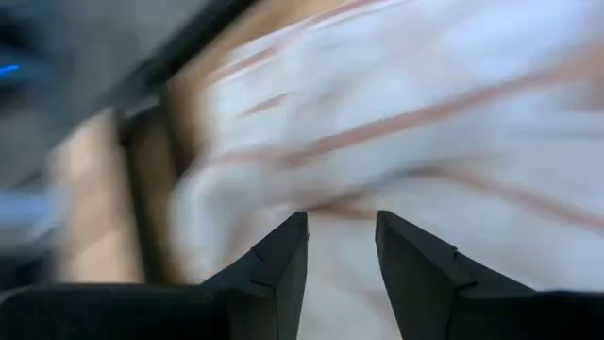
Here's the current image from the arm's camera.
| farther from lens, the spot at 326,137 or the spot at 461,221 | The spot at 326,137 |
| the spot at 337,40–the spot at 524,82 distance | 119 mm |
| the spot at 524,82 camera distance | 161 mm |
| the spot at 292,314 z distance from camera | 76 mm |
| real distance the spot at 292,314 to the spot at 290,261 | 16 mm |
